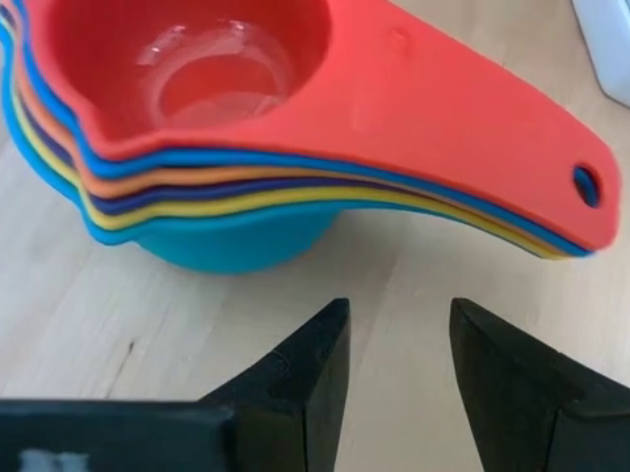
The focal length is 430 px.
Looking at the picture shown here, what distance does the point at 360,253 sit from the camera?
0.147 meters

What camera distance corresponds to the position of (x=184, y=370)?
0.132 meters

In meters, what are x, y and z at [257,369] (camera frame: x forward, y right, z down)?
(0.069, -0.009, 0.021)

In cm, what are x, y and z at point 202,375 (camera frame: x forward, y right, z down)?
(13.2, -3.4, 4.2)

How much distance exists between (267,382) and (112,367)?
0.088 metres

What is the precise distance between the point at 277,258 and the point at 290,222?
14 mm

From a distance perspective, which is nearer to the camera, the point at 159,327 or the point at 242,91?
the point at 242,91

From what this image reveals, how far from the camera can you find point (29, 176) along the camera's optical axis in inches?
6.15

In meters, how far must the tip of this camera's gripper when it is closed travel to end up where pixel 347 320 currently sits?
0.022

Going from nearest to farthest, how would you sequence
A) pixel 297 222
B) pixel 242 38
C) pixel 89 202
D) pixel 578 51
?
1. pixel 89 202
2. pixel 242 38
3. pixel 297 222
4. pixel 578 51

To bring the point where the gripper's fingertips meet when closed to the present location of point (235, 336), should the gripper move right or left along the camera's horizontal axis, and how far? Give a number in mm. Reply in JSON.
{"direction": "left", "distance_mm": 46}

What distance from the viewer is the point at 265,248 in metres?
0.135

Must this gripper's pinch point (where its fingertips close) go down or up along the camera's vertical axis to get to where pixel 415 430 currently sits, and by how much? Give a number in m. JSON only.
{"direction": "down", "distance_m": 0.039}

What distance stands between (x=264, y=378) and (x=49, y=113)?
64 mm

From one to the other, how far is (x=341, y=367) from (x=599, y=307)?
0.110 m

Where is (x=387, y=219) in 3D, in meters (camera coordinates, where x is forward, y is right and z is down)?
(0.152, 0.027, -0.006)

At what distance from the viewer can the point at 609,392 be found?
5.6 cm

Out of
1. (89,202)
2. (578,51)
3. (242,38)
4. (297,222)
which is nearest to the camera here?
(89,202)

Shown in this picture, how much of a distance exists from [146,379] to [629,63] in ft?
0.702

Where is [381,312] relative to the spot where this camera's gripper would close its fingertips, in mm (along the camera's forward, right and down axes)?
(32, 1, 5)

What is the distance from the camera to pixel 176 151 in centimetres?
7.9

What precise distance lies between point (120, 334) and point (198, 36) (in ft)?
0.296

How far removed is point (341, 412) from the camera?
8.9cm

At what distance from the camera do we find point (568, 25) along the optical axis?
0.636 feet

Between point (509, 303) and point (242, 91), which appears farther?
point (509, 303)

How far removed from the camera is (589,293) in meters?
0.143

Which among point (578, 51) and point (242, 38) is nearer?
point (242, 38)
